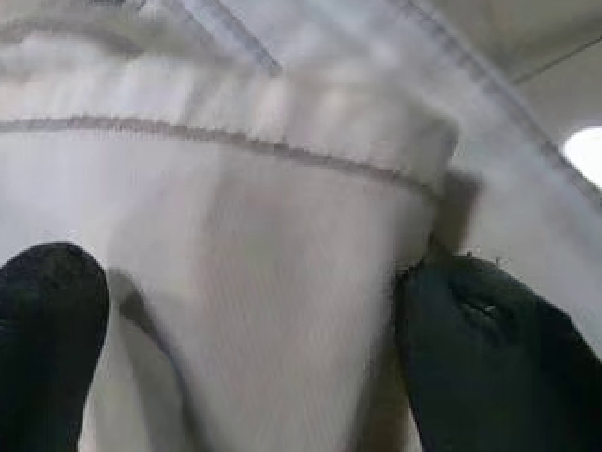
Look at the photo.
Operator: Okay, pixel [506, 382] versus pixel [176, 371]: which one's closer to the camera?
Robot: pixel [506, 382]
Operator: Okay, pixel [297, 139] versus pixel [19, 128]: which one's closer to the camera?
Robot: pixel [297, 139]
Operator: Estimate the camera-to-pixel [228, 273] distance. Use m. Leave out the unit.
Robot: 0.105
